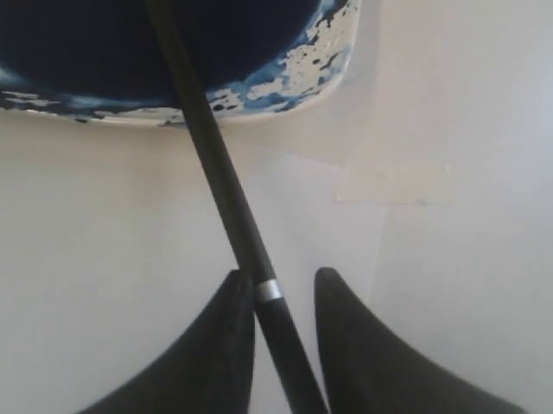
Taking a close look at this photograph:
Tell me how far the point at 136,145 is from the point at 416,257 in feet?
0.43

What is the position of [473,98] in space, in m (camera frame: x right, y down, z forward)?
(0.098, -0.044, 0.212)

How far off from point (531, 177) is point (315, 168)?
9.6cm

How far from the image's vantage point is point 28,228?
17.7cm

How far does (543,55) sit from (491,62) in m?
0.03

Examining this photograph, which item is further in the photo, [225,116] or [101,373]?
[225,116]

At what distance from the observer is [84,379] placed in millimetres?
152

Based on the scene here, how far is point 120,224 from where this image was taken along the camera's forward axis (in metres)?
0.18

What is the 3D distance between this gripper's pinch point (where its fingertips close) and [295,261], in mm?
53

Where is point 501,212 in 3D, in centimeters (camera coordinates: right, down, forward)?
(9.7, 1.0, 18.4)

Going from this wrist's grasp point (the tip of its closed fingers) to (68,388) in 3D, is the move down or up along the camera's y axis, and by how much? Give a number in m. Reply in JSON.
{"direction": "down", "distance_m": 0.036}

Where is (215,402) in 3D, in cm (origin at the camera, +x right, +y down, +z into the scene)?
(-0.9, 3.1, 6.3)

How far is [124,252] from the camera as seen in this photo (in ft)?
0.57

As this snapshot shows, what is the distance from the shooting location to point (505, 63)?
0.730 ft

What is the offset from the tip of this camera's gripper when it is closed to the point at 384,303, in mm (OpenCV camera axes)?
(41, 11, 46)

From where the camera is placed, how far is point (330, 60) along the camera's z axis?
193mm

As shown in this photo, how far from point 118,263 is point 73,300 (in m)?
0.02

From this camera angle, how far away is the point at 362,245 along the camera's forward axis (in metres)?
0.18

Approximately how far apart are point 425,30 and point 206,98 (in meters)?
0.13

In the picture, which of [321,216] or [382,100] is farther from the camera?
[382,100]

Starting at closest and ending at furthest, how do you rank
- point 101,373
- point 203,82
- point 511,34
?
point 101,373
point 203,82
point 511,34

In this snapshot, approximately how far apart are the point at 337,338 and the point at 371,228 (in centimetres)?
10.0

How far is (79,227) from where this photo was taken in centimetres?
17.8

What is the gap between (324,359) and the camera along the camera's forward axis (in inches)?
4.11

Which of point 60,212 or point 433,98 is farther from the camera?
point 433,98

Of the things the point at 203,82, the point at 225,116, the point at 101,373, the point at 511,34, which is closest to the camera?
the point at 101,373

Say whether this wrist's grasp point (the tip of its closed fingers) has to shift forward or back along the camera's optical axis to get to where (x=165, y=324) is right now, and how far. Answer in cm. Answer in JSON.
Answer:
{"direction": "forward", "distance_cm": 4.1}
